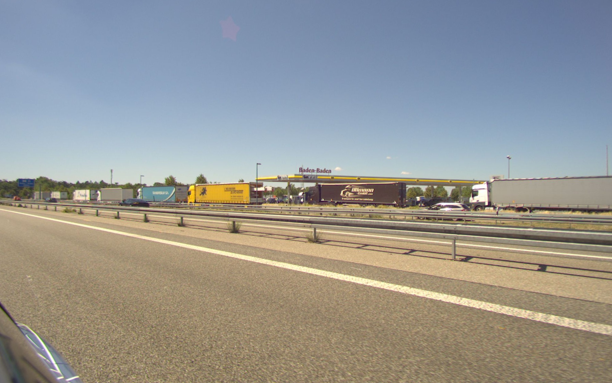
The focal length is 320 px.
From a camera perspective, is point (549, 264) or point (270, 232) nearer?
point (549, 264)

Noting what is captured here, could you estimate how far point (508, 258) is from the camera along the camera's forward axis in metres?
7.32

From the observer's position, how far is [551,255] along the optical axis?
24.7 ft

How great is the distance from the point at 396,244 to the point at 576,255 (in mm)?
4164

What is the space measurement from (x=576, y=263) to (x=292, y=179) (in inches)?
2039

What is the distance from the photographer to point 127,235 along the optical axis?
11627 millimetres

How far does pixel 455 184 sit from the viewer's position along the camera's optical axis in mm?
70122

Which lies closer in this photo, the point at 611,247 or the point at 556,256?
the point at 611,247

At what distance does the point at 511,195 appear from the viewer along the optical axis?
37200mm

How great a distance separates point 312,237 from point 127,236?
6528mm

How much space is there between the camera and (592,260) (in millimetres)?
7089

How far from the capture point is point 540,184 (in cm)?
3523

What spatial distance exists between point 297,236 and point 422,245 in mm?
4194

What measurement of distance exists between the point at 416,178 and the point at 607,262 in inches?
2443

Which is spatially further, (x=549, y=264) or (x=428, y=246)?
(x=428, y=246)

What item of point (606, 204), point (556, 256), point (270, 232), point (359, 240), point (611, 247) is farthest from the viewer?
point (606, 204)

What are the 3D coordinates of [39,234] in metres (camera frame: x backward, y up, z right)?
(-12.16, -1.60, -10.21)

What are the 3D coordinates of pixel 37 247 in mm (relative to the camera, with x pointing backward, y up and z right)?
(-9187, -1570, -7782)

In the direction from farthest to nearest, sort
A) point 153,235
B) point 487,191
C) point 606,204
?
point 487,191 → point 606,204 → point 153,235

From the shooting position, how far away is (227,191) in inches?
1872

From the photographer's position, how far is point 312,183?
68361 mm

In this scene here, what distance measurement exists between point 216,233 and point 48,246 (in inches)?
201

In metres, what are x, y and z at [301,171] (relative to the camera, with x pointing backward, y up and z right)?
(-58.47, 3.58, -0.75)
